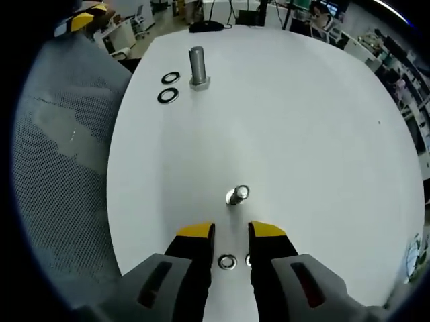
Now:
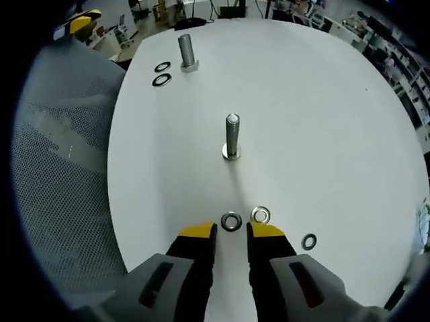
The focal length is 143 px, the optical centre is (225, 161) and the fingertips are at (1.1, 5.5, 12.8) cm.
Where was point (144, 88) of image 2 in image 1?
[148, 102]
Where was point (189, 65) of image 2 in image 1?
[199, 83]
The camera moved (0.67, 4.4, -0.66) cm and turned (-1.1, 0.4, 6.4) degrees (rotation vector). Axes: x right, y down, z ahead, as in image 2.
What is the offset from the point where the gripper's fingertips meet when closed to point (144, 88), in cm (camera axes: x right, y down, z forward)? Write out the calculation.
In image 1: (148, 102)
Lens distortion: too large to triangulate
Depth ≈ 19.9 cm
Right of the camera ≈ -14.5 cm
Down from the camera ≈ -13.0 cm
Offset = (right, down, depth) - fingertips = (-14.5, -13.0, 19.9) - (1.1, 5.5, 12.8) = (-15.6, -18.5, 7.1) cm
Between the fingers? no
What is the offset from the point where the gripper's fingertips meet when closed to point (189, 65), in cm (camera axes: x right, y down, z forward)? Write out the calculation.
In image 1: (199, 83)
Lens distortion: too large to triangulate
Depth ≈ 19.5 cm
Right of the camera ≈ -6.2 cm
Down from the camera ≈ -16.3 cm
Offset = (right, down, depth) - fingertips = (-6.2, -16.3, 19.5) - (1.1, 5.5, 12.8) = (-7.3, -21.8, 6.7) cm
Between the fingers? no
